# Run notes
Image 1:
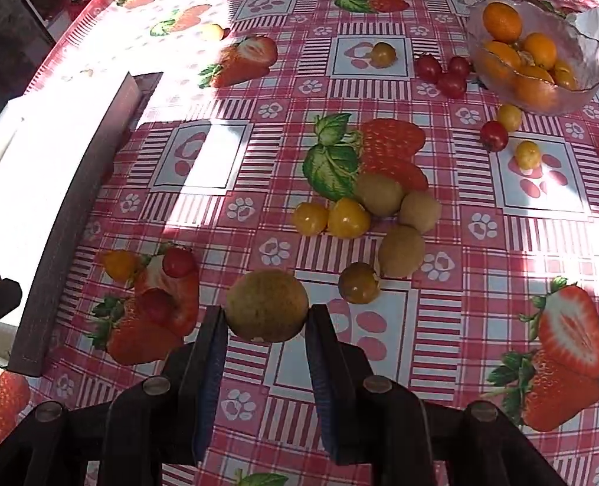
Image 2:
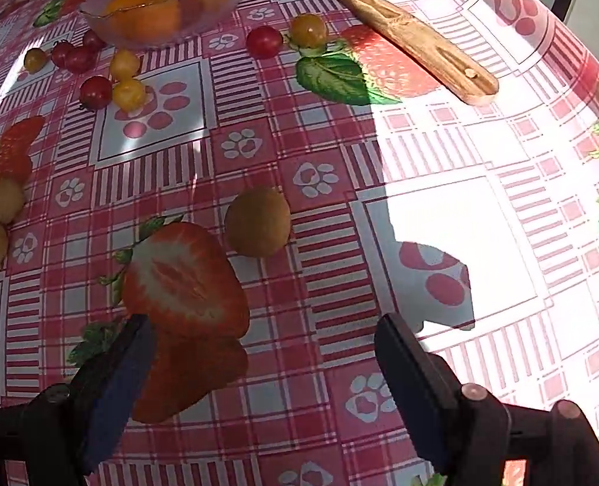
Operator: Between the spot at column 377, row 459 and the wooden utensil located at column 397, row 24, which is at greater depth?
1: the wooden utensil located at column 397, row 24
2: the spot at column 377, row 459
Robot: 1
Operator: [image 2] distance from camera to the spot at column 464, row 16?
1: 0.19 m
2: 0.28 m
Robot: 1
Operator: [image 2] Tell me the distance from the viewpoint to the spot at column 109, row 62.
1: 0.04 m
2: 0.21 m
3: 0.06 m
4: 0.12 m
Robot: 2
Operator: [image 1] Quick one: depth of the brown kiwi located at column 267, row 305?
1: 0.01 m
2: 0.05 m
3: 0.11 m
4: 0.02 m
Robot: 3
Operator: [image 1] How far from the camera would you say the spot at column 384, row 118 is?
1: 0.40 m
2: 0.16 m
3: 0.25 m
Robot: 3
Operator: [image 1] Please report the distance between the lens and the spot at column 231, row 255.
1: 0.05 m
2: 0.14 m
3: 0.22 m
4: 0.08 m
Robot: 3
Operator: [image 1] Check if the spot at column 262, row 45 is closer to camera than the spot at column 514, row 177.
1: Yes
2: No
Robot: 2
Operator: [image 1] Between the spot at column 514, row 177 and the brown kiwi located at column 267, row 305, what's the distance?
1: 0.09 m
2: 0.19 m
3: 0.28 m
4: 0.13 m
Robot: 2
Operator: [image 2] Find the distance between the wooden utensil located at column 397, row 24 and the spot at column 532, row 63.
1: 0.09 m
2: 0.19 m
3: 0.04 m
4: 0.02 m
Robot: 1
